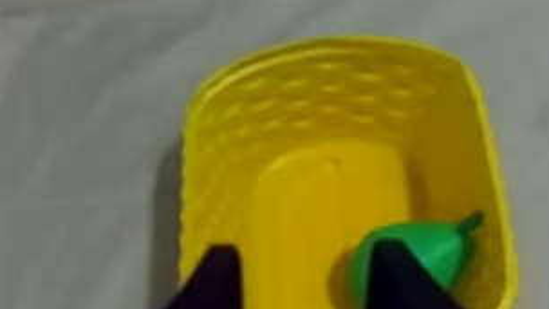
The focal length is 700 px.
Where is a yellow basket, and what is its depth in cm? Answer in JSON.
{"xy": [313, 102], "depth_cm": 52.4}
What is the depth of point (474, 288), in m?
0.406
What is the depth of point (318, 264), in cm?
50.8
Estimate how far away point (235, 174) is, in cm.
51.9
